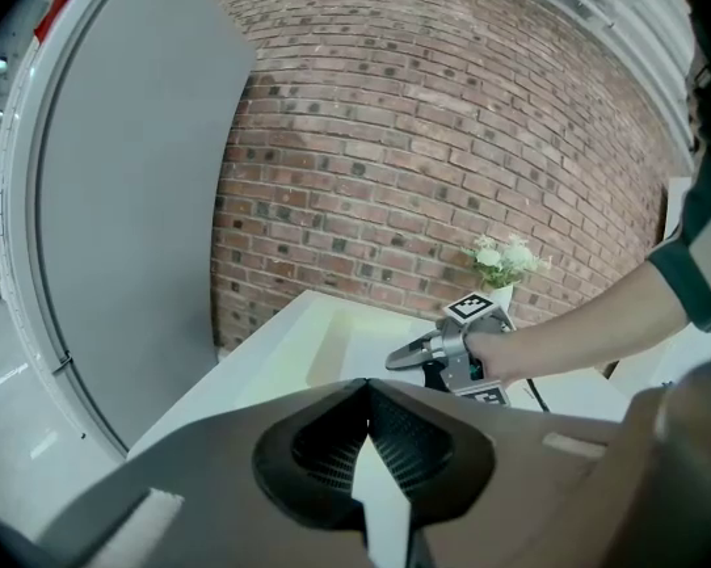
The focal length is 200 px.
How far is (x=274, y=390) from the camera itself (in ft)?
0.886

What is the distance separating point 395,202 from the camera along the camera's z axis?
0.561 metres

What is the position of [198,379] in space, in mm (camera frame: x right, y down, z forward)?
(-624, 373, 631)

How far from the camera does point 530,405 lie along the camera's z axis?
0.296 meters

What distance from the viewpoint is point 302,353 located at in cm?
36.3

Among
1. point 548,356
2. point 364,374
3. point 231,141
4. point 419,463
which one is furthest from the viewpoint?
point 231,141

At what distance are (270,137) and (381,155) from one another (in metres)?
0.367

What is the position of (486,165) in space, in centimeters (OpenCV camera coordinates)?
(40.3, -37.5, 49.2)

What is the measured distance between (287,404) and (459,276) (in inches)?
25.39

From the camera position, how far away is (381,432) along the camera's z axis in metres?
0.092

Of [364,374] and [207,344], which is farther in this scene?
[207,344]

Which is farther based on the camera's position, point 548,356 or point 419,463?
point 548,356

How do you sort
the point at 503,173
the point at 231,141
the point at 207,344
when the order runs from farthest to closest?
the point at 207,344
the point at 231,141
the point at 503,173

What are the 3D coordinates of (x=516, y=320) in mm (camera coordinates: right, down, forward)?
(616, 142, 618)

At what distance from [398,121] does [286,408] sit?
27.67 inches

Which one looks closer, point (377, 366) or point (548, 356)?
point (548, 356)

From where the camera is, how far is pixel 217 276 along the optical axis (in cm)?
69.7

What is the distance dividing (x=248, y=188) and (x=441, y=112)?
2.190 ft

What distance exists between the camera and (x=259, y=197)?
600 mm

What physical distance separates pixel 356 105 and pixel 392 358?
0.699 m

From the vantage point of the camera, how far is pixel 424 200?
0.549 m

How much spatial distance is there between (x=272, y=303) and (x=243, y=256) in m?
0.199

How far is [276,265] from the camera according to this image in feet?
2.157
